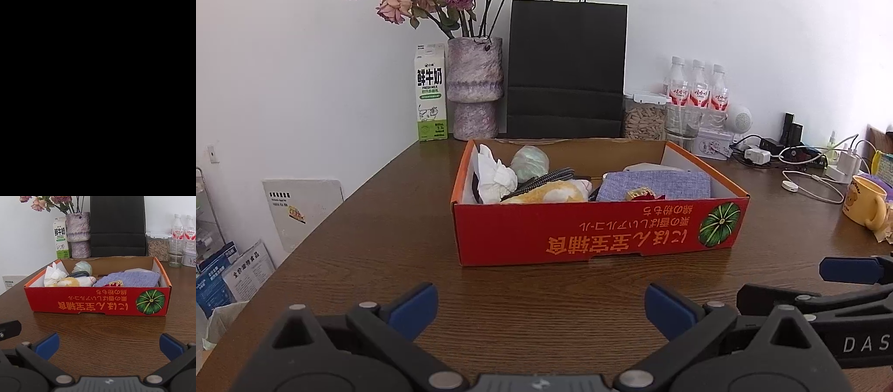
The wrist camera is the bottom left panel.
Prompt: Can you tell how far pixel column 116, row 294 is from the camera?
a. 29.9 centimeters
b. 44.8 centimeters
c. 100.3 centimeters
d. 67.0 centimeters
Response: a

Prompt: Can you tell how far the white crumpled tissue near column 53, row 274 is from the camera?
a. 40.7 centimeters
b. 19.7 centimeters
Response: a

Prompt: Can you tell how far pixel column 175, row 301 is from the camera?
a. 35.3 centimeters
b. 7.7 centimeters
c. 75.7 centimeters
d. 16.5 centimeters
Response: a

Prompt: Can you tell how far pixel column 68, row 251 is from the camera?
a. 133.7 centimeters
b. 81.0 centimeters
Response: b

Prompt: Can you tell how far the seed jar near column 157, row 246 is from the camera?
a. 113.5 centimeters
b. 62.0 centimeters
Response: b

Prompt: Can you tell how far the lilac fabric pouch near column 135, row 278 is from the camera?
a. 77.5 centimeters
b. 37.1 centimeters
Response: b

